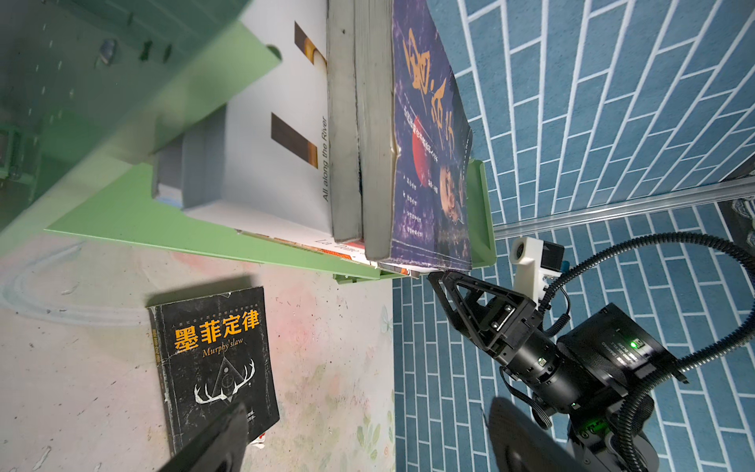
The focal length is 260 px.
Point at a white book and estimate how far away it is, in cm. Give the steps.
Position in the image: (281, 135)
Edges: (187, 147), (328, 126)
Apparent size = sqrt((328 - 187)**2 + (147 - 126)**2) = 143 px
Actual size ~ 6.4 cm
Depth = focal length * actual size / apparent size = 260 * 6.4 / 143 = 11.6 cm
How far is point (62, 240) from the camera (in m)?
0.27
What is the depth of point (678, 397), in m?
0.58
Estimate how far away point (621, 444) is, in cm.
24.5
